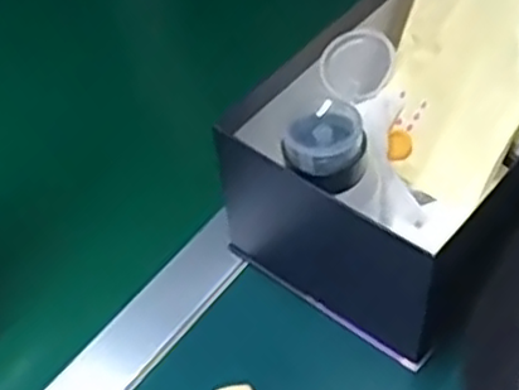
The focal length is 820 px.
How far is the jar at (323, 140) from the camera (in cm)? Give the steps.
Edges: (329, 98), (329, 193)
Actual span: about 5.1 cm
Apparent span = 193 - 98 = 95 px
Depth = focal length * actual span / apparent span = 820 * 5.1 / 95 = 44.0 cm
